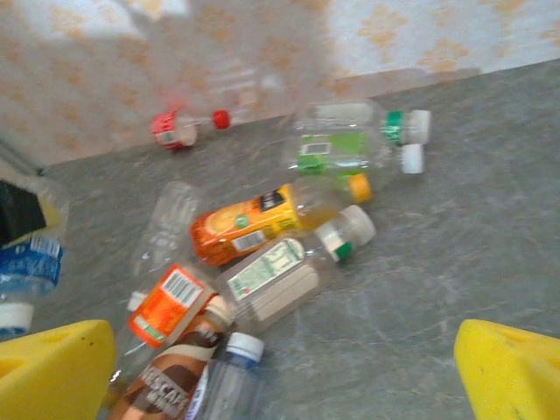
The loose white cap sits 366 mm from the camera.
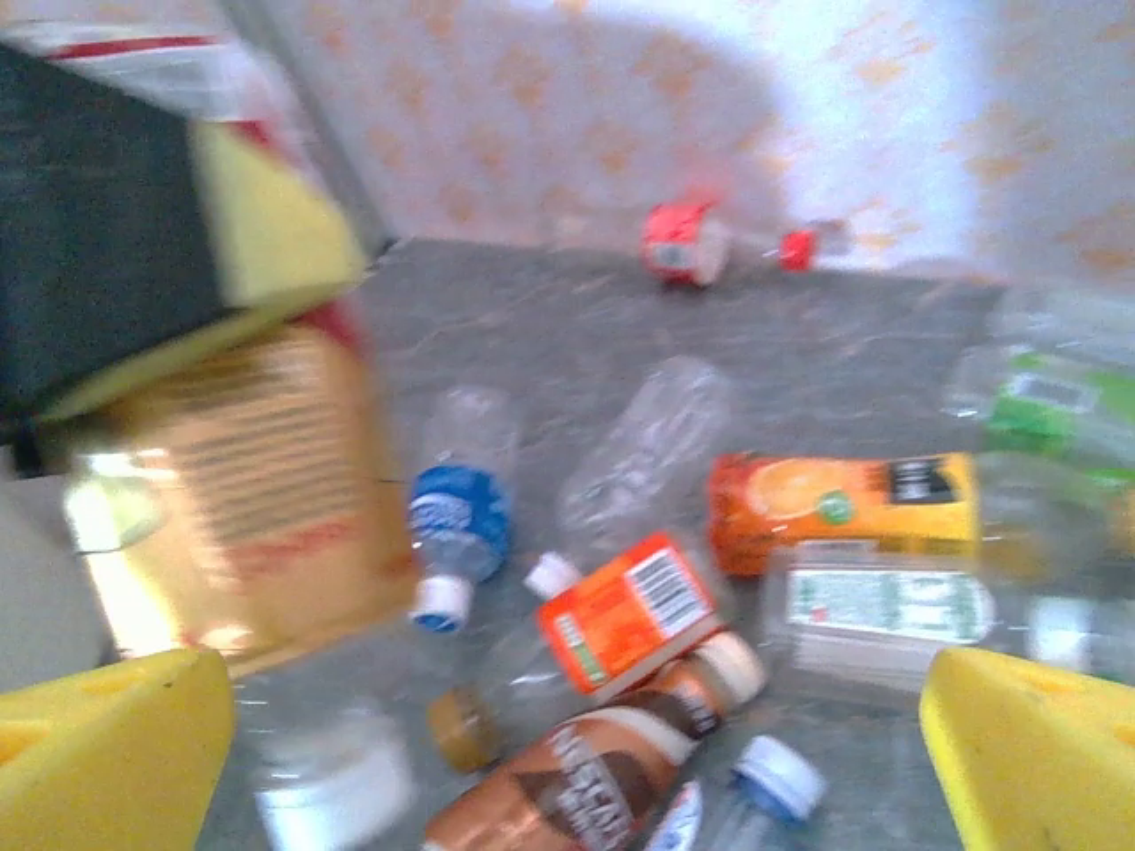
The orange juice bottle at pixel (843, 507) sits 331 mm from the camera.
